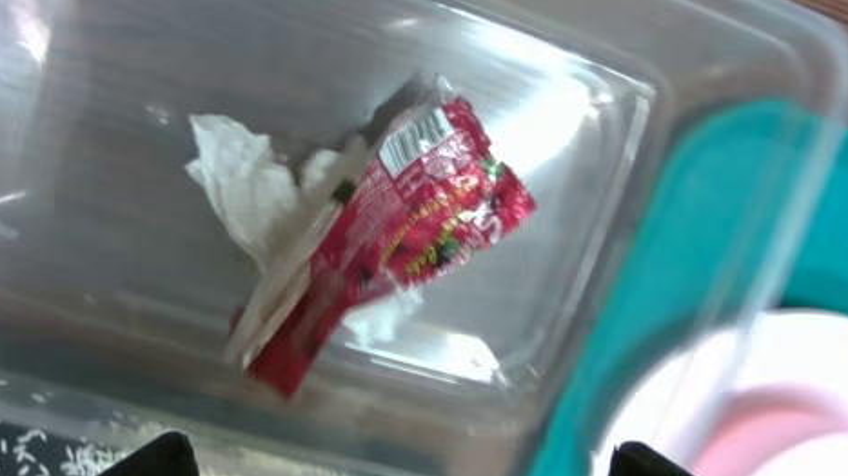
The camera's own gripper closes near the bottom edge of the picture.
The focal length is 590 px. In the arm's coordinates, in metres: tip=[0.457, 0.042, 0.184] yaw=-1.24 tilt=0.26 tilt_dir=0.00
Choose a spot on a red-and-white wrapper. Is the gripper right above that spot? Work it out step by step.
Red-and-white wrapper: at (394, 238)
Where the gripper would land: (373, 274)
Error right in the picture ≈ 0.008 m
Error up in the picture ≈ 0.013 m
Picture right, in the arm's axes = (cos(yaw), sin(yaw)) = (cos(-1.24), sin(-1.24)) = (0.325, -0.946)
Picture up, in the arm's axes = (-sin(yaw), cos(yaw)) = (0.946, 0.325)
Move = error right * picture right + error up * picture up = 0.008 * (0.325, -0.946) + 0.013 * (0.946, 0.325) = (0.015, -0.003) m
Goal = tip + move = (0.457, 0.042) + (0.015, -0.003) = (0.472, 0.039) m
Length of the move = sqrt(0.015^2 + (-0.003)^2) = 0.015 m
Lined up (within 0.02 m)? 0.015 < 0.02, so yes
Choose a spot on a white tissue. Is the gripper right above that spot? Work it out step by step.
White tissue: at (249, 191)
Where the gripper would land: (373, 274)
Error right in the picture ≈ -0.052 m
Error up in the picture ≈ 0.027 m
Picture right, in the arm's axes = (cos(yaw), sin(yaw)) = (cos(-1.24), sin(-1.24)) = (0.325, -0.946)
Picture up, in the arm's axes = (-sin(yaw), cos(yaw)) = (0.946, 0.325)
Move = error right * picture right + error up * picture up = -0.052 * (0.325, -0.946) + 0.027 * (0.946, 0.325) = (0.009, 0.058) m
Goal = tip + move = (0.457, 0.042) + (0.009, 0.058) = (0.466, 0.100) m
Length of the move = sqrt(0.009^2 + 0.058^2) = 0.059 m
Lined up (within 0.02 m)? 0.059 >= 0.02, so no
